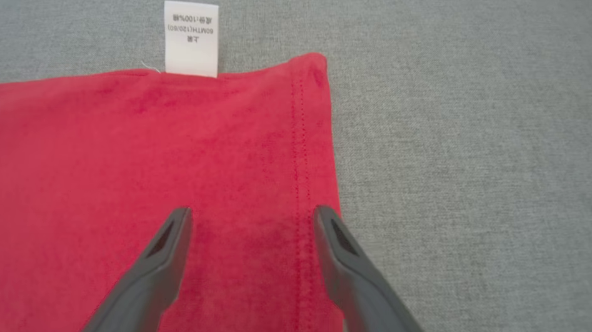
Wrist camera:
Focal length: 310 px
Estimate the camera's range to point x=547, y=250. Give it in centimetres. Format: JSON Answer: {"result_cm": 13.4}
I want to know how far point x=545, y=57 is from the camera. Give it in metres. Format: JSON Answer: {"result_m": 0.194}
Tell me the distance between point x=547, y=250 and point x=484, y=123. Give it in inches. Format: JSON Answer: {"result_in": 2.6}
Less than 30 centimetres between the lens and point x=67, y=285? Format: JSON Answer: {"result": true}
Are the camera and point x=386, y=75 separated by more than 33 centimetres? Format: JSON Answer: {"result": false}
